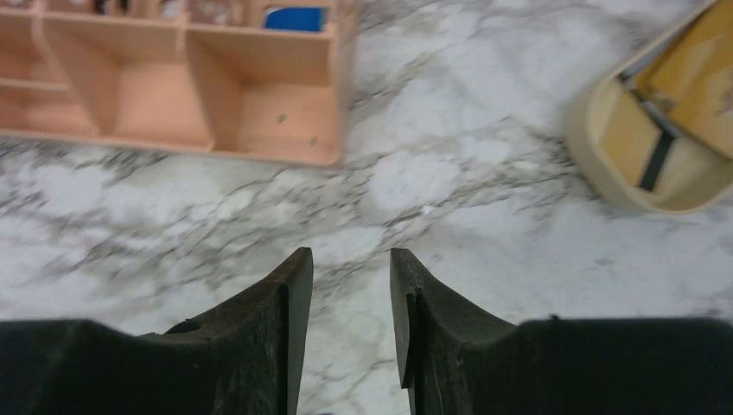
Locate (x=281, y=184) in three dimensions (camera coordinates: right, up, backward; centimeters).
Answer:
(-6.7, 1.9, -28.5)

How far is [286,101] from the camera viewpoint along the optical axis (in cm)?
27.9

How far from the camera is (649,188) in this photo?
26.6 centimetres

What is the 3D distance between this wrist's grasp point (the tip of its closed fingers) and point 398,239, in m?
0.135

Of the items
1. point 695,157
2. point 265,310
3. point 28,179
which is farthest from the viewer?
point 28,179

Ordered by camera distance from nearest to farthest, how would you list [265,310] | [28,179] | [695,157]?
[265,310] < [695,157] < [28,179]

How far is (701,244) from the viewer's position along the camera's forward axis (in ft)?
0.891

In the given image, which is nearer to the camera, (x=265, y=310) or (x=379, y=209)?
(x=265, y=310)

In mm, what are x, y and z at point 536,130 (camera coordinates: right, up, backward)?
(123, 58, -275)

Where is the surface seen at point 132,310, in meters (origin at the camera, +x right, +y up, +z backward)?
(-0.186, -0.079, -0.292)

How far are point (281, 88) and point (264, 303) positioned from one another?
0.736 feet

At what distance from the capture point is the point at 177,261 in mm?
289

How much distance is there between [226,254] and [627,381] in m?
0.289

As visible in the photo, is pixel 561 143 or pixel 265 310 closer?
pixel 265 310

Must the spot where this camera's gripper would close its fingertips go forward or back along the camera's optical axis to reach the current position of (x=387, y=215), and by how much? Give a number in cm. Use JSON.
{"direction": "forward", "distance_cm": 13.2}

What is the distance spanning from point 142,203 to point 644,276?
384 mm

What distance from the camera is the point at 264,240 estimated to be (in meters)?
0.286

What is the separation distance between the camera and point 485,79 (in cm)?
27.6

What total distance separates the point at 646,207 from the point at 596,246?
53 mm

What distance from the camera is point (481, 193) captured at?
10.94 inches

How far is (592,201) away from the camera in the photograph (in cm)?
27.5

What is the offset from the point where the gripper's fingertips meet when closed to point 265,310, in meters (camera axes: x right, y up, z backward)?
(-0.017, -0.004, 0.065)

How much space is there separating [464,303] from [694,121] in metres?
0.264

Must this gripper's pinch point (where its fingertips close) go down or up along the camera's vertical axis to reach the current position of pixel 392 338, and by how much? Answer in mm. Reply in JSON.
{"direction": "down", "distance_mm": 79}

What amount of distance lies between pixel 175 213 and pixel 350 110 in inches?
6.16

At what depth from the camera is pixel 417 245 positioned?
11.06 inches
